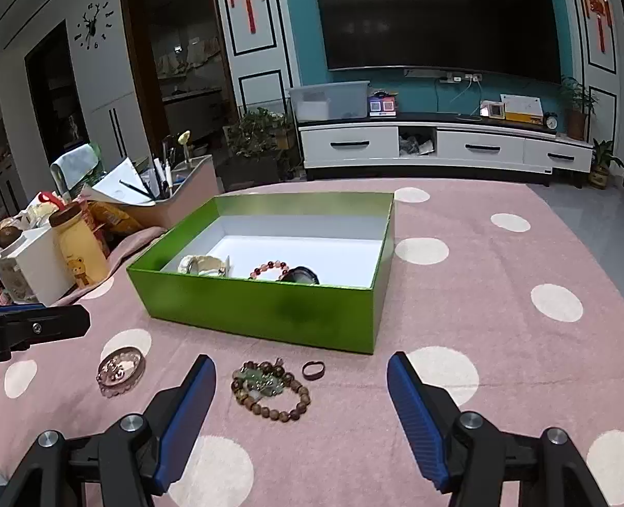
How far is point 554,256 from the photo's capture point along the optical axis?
355 mm

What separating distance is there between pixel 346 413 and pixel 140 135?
114.96 inches

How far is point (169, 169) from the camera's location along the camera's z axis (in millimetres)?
583

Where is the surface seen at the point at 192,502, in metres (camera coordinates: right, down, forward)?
(-0.085, 0.176, 0.162)

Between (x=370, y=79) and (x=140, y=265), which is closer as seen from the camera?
(x=140, y=265)

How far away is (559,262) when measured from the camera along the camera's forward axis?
1.121 feet

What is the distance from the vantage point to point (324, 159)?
1943 mm

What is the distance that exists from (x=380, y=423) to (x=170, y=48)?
15.517 ft

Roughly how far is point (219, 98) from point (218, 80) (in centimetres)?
26.0

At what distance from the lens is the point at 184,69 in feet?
11.562

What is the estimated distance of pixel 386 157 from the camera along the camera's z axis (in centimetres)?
186.0

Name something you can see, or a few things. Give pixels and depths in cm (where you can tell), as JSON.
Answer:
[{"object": "dark ring", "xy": [313, 369]}, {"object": "pink bead bracelet", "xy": [121, 371]}, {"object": "brown bead bracelet", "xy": [271, 389]}, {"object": "green box", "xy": [257, 306], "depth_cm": 27.8}]

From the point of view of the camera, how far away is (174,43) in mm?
3330

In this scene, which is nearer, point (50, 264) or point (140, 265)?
point (140, 265)

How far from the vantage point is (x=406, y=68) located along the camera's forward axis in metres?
1.771

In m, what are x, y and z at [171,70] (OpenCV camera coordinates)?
(-1.849, -2.505, 3.474)

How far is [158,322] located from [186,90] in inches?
169.73

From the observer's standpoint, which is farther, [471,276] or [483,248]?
[483,248]
